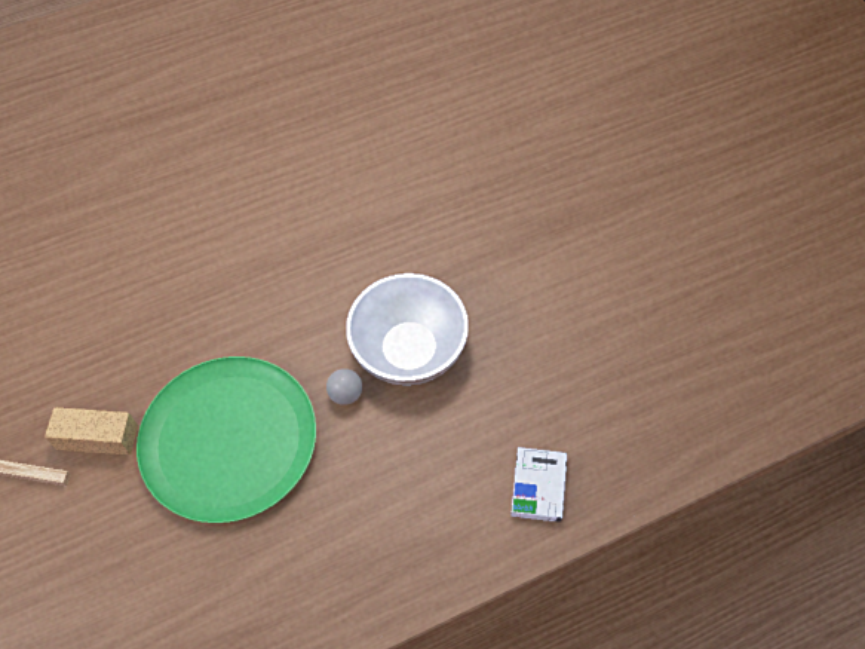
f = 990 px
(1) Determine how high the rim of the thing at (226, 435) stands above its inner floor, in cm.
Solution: about 1.1 cm
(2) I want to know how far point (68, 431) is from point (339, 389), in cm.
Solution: about 26.7 cm
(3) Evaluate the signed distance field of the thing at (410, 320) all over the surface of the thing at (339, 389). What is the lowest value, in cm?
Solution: about 1.0 cm
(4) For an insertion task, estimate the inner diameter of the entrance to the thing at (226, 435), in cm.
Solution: about 17.6 cm
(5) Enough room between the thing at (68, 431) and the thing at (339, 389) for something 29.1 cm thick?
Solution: no
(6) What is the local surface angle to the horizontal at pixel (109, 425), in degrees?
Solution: about 0°
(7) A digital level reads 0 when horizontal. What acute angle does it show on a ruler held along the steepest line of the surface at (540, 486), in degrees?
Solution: about 0°
